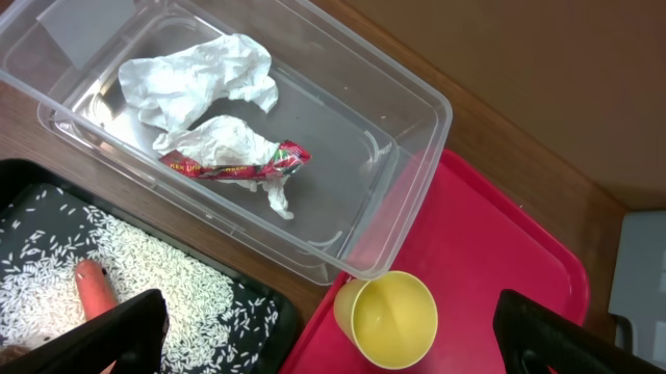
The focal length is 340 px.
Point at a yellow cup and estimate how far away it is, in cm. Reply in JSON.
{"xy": [385, 310], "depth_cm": 32.7}
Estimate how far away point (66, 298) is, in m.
0.274
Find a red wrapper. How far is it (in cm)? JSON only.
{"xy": [289, 157], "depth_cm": 30.2}
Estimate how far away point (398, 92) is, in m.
0.328
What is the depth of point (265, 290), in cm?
32.4
